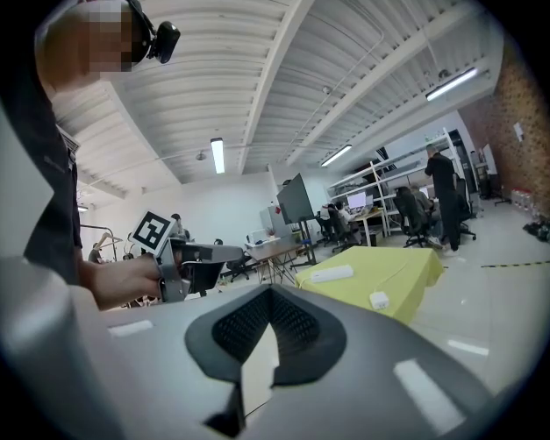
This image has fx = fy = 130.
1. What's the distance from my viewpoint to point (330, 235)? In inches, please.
Roughly 144.6 inches from the viewpoint.
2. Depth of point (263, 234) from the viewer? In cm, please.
About 274.6 centimeters.
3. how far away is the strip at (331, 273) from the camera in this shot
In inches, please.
Approximately 24.5 inches.
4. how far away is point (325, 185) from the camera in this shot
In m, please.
Depth: 4.554 meters.
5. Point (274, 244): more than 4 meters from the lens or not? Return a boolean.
false
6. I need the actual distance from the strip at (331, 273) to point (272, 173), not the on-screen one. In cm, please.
About 358.3 centimeters.
